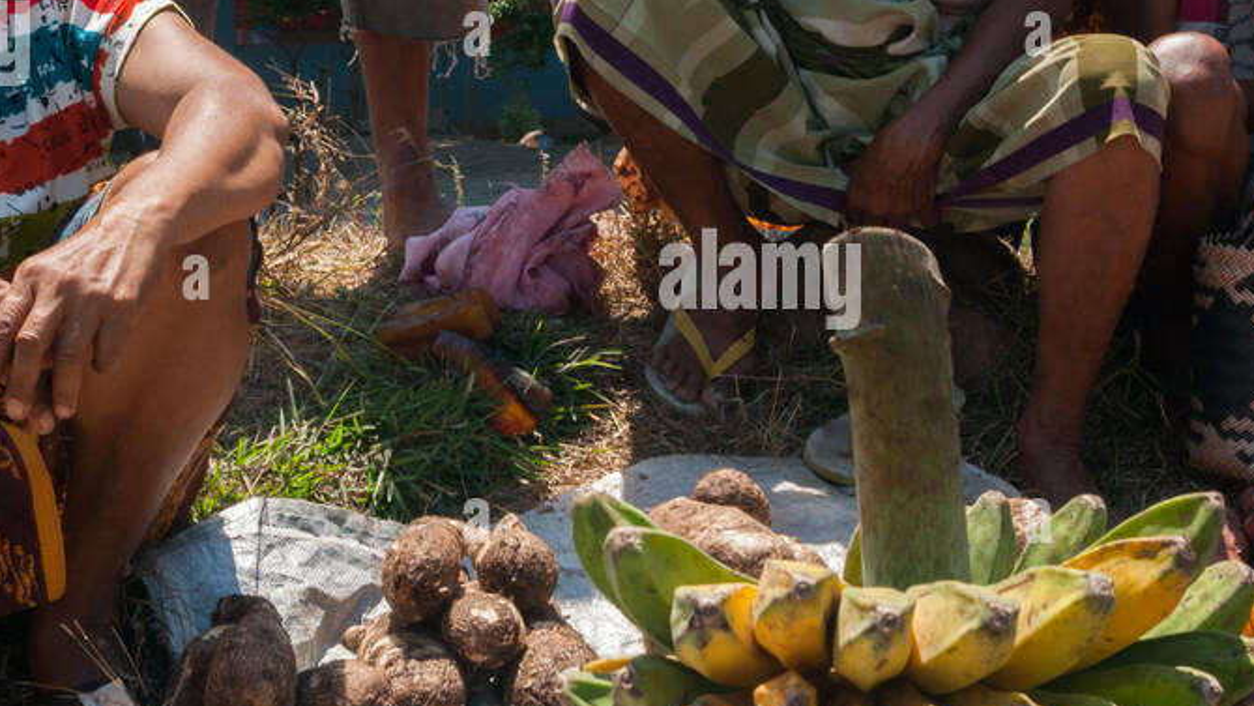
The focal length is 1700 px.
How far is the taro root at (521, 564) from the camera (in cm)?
296.1
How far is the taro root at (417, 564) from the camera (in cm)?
287.3
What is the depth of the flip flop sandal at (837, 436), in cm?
370.7
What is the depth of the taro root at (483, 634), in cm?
284.0
